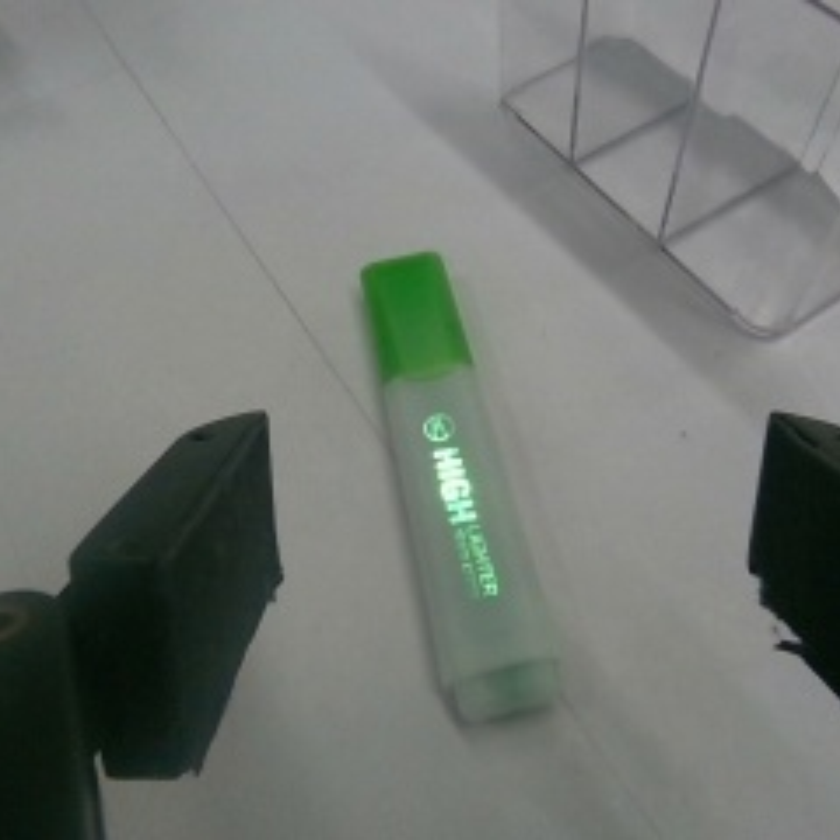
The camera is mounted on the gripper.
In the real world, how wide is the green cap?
0.022 metres.
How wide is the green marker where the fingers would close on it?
0.023 metres.
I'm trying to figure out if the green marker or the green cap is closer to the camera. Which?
The green marker.
